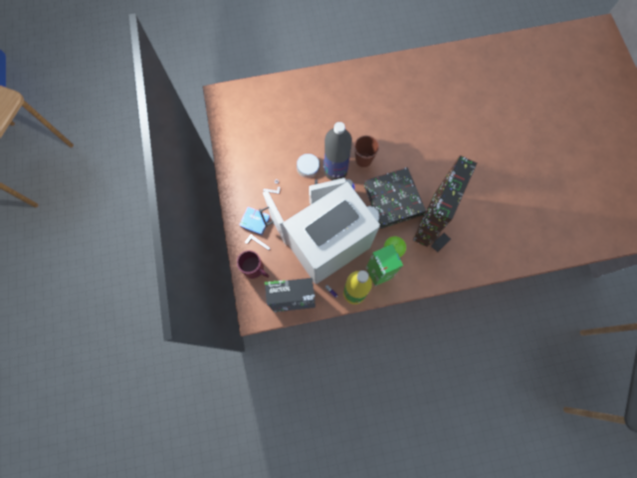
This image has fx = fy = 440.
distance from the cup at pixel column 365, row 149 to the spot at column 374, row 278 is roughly 49 centimeters
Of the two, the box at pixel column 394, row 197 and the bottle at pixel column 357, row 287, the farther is the box.
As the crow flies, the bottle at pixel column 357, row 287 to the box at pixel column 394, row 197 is 42 centimeters.
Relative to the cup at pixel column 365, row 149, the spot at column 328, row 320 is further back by 57 centimeters.
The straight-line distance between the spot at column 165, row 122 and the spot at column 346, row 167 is 63 centimeters.
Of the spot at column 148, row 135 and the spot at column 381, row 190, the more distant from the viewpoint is the spot at column 381, row 190.
